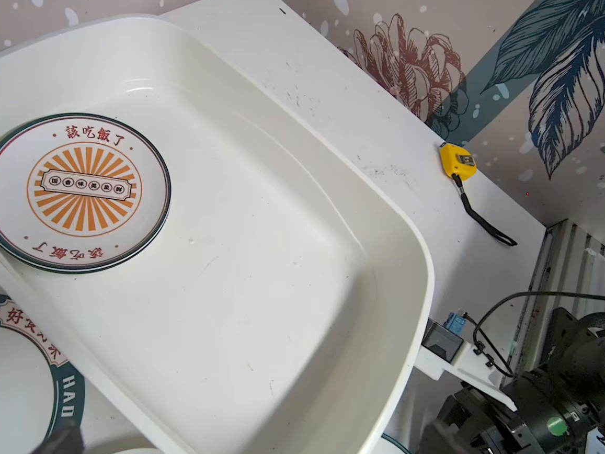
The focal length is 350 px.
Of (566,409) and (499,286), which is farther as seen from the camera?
(499,286)

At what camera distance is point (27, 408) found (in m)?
0.26

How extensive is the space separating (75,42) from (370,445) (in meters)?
0.47

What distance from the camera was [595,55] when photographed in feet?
1.91

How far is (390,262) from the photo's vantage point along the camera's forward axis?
441 millimetres

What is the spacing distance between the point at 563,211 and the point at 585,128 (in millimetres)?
152

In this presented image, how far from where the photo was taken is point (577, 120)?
0.64 metres

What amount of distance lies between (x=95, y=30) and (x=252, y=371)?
0.39 m

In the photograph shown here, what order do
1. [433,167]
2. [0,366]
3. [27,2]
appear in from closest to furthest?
[0,366] < [27,2] < [433,167]

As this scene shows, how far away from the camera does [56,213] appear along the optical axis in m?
0.32

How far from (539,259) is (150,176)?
63.2 cm

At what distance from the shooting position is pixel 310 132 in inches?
16.66

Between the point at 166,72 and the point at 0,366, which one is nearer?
the point at 0,366

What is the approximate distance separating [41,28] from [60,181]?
0.23 metres

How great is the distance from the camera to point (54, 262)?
0.29m

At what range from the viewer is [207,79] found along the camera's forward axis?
44.4cm

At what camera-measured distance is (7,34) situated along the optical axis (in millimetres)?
390

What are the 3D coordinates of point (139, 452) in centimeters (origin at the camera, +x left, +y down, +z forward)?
(13.5, 17.4, 26.9)

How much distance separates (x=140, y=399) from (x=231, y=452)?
0.306 ft

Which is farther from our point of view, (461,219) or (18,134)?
(461,219)

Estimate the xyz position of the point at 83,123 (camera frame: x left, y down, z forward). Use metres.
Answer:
(0.251, -0.111, 0.372)

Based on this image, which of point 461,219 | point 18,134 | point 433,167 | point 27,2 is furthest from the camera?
point 433,167

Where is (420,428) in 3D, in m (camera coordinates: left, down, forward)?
(-0.125, 0.207, 0.406)
